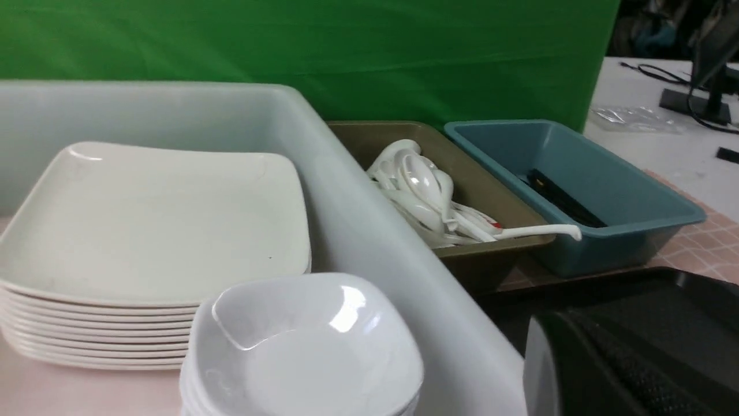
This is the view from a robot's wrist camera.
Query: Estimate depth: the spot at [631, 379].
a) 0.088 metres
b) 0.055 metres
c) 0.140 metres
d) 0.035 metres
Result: a
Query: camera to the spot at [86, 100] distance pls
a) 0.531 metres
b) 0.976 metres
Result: a
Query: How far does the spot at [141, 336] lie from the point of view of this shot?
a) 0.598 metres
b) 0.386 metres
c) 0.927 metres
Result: b
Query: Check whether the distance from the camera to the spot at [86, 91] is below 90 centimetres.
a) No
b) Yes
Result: b
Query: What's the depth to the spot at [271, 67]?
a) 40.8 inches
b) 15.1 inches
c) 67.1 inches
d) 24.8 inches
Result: d
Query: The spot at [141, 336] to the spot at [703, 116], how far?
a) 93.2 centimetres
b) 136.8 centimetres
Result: b
